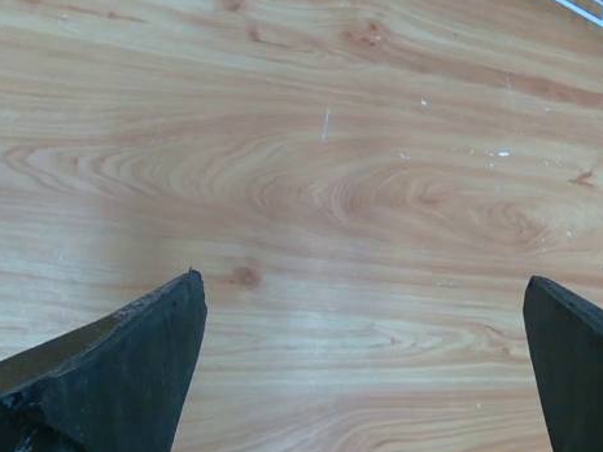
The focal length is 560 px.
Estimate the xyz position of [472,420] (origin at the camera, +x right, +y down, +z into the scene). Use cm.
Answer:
(11.3, 12.9, 36.0)

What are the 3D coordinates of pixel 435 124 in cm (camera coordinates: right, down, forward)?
(8.9, -6.7, 36.4)

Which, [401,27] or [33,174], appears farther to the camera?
[401,27]

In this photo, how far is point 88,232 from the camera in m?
0.30

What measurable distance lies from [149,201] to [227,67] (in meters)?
0.09

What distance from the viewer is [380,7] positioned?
1.172ft

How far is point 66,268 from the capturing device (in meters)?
0.30

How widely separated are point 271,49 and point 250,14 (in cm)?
2.3

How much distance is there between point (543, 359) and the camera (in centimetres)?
12.7

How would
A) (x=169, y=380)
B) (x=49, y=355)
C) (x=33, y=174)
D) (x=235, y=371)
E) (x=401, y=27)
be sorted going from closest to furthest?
(x=49, y=355) → (x=169, y=380) → (x=33, y=174) → (x=235, y=371) → (x=401, y=27)

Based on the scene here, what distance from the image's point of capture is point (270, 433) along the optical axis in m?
0.32

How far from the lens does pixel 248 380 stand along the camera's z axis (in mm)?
320

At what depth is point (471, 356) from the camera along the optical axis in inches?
14.27

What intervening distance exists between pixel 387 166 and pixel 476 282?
10.0 cm

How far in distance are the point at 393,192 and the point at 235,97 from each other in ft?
0.37

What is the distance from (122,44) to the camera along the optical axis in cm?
31.1

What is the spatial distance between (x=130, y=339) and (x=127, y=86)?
0.23m

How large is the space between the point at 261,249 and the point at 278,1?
0.15m

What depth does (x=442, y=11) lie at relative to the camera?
0.37 metres

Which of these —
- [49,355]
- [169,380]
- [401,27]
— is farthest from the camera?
[401,27]

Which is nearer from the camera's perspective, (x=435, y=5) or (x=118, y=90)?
(x=118, y=90)

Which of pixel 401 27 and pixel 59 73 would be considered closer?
pixel 59 73

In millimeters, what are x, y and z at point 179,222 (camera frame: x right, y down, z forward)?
(-65, -2, 314)
